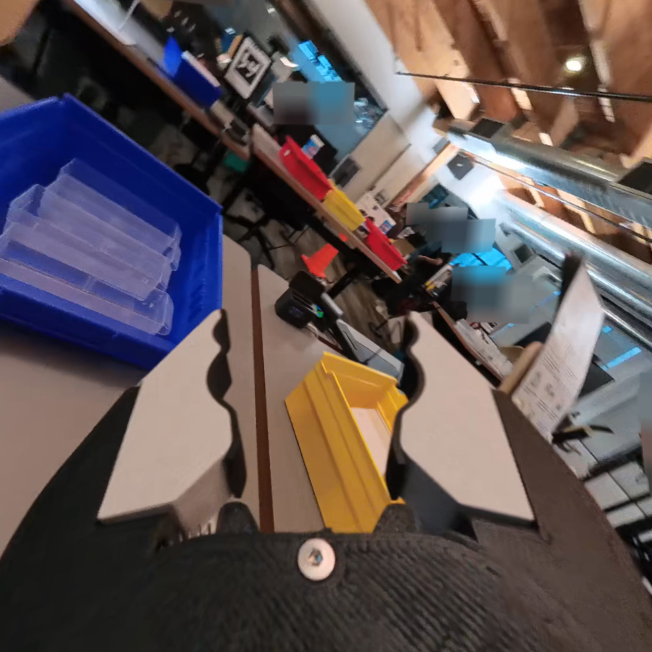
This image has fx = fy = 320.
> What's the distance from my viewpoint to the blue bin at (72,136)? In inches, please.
around 15.5 inches
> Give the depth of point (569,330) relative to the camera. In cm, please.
around 74.5 centimetres
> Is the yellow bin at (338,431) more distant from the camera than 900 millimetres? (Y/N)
N
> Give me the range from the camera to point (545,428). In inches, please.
around 31.5 inches
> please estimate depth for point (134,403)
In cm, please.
around 8.0 centimetres
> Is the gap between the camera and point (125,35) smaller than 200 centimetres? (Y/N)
Y
